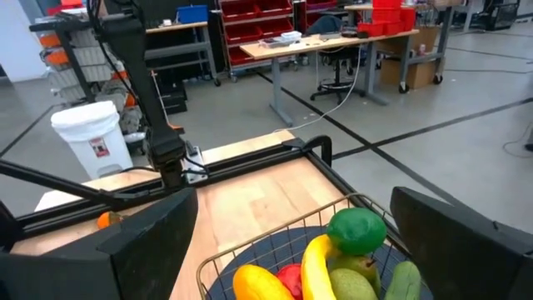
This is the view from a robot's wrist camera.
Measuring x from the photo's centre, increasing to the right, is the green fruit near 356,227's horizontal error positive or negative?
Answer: Positive.
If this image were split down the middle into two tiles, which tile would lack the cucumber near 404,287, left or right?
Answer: Left.
